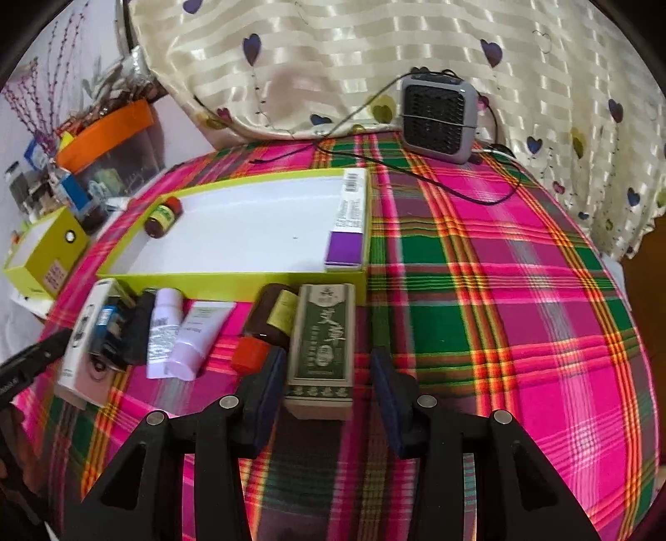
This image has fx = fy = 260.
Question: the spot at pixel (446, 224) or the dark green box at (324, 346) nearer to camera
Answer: the dark green box at (324, 346)

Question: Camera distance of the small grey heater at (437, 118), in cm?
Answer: about 28.0 cm

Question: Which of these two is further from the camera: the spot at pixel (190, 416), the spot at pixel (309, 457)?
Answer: the spot at pixel (309, 457)

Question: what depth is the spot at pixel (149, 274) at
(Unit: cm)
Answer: about 17.3 cm

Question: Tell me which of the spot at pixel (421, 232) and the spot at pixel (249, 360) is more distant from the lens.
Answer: the spot at pixel (421, 232)

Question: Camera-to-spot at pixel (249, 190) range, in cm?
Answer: about 27.4 cm

